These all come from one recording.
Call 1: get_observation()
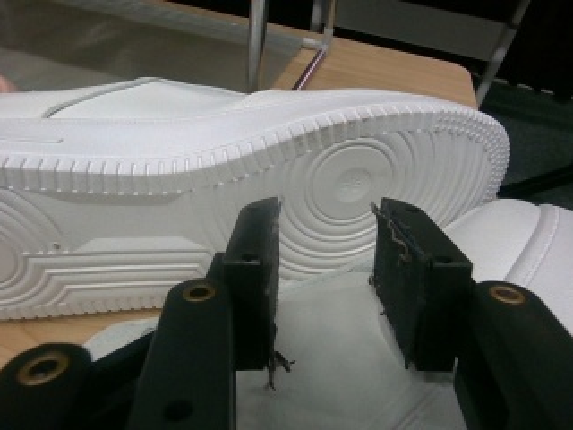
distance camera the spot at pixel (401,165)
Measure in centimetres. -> 16.4 cm.
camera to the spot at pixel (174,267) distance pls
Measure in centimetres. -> The spot at pixel (174,267) sits about 16.3 cm away.
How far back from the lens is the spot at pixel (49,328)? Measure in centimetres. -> About 18.2 cm from the camera.
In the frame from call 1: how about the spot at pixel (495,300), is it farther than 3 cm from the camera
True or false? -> True
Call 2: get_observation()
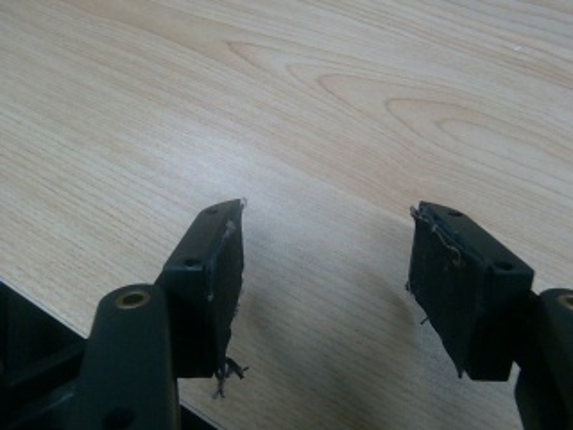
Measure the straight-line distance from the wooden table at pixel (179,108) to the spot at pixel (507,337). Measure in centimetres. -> roughly 13.4 cm
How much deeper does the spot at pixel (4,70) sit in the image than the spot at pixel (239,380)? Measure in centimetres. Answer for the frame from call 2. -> That's about 6.4 cm.
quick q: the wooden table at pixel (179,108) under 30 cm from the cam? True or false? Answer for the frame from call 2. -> True
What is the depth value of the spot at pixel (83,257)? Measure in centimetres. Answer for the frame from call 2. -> Estimated at 12.1 cm.
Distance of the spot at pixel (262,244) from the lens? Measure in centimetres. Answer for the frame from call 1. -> It's 8.2 cm away.
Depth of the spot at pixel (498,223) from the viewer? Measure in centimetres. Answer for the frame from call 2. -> Roughly 12.7 cm from the viewpoint.
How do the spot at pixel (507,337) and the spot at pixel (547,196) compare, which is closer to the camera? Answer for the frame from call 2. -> The spot at pixel (507,337), I think.
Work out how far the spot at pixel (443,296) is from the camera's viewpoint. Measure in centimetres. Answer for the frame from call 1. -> The camera is 7.4 cm from the spot at pixel (443,296).
